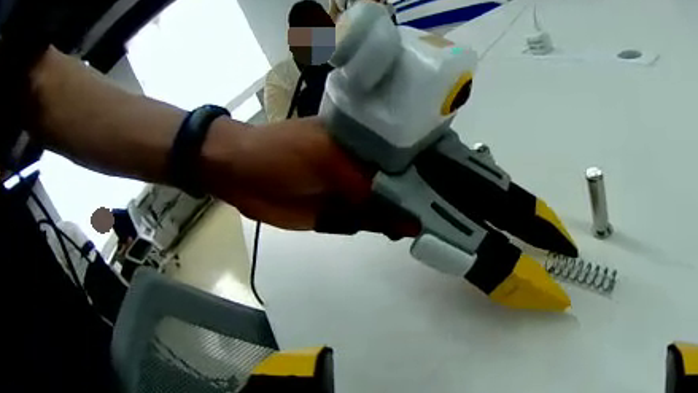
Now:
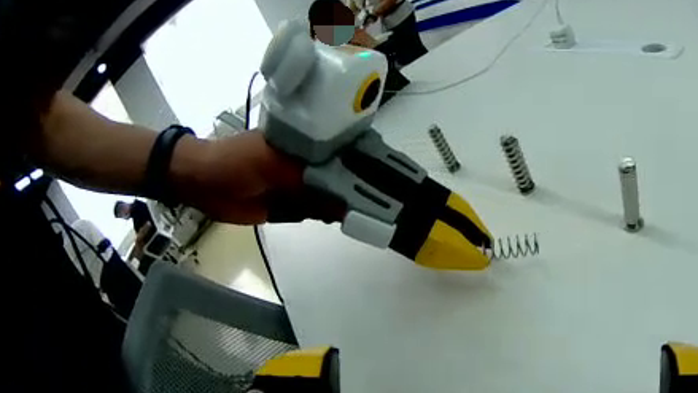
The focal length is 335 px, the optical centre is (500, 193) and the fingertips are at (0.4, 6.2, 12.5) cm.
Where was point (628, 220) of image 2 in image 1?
[598, 227]
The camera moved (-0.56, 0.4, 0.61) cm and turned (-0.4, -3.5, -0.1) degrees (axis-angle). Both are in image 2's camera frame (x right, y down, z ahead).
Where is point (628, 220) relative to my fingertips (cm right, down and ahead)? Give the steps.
In image 1: (598, 227)
Lens distortion: small
With the camera's turn undone = (598, 227) rotated by (0.4, 3.5, 0.1) degrees = (621, 225)
Parallax in x = 621 - 628 = -7 px, too small to triangulate
Depth by eye ~ 22.9 cm
Right of the camera ~ 9.2 cm
Down from the camera ~ 2.0 cm
Offset = (right, down, depth) - fingertips = (9.2, 2.0, 22.9) - (0.4, 6.2, 12.5) = (8.8, -4.2, 10.4) cm
Between the fingers? no
